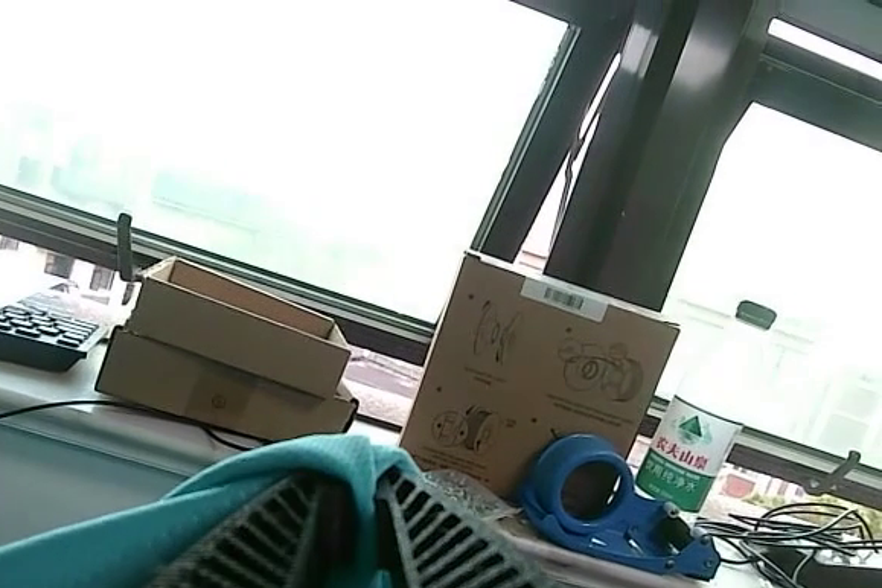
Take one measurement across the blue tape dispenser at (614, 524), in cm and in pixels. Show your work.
Physical span ≈ 14.9 cm
Edges: (540, 456), (667, 573)
Apparent span = sqrt((667 - 540)^2 + (573 - 456)^2) = 173 px
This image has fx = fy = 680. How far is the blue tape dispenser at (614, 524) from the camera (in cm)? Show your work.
Distance = focal length * physical span / apparent span = 680 * 14.9 / 173 = 58.6 cm
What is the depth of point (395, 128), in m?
1.011
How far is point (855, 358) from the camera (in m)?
1.077
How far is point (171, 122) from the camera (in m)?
0.997
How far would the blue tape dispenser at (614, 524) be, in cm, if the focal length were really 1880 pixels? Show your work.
Distance = focal length * physical span / apparent span = 1880 * 14.9 / 173 = 161.9 cm
